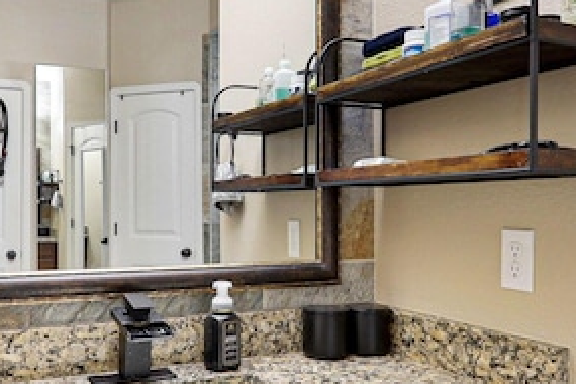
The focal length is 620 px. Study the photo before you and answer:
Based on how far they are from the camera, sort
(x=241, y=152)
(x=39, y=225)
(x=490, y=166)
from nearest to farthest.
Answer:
(x=490, y=166) < (x=39, y=225) < (x=241, y=152)

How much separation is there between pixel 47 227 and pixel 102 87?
0.34 metres

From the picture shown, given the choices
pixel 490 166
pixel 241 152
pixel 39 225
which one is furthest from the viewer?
pixel 241 152

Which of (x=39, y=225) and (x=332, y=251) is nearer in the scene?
(x=39, y=225)

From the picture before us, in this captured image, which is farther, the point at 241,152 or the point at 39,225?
the point at 241,152

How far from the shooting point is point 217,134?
1563 millimetres

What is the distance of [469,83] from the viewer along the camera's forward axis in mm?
1389

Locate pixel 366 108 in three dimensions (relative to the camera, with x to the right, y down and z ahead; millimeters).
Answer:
(203, -222, 1685)

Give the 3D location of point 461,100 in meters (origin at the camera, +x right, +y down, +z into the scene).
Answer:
(0.39, -0.21, 1.46)

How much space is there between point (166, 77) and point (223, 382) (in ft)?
2.39

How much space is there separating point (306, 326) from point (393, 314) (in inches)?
9.4

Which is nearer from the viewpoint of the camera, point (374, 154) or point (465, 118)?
point (465, 118)

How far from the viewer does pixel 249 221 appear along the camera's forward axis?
1.60 m

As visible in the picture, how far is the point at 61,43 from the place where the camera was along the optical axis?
1.38 m

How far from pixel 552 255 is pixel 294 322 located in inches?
25.1

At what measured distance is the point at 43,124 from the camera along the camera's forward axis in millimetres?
1346

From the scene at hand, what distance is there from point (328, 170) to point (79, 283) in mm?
627

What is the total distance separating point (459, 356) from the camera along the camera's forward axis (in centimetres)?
143

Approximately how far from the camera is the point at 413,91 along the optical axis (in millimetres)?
1476

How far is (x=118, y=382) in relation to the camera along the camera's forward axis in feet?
4.18

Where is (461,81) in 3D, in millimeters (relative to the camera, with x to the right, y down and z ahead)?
(364, -233, 1368)

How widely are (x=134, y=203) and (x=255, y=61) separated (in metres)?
0.50

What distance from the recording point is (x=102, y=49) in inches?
55.9
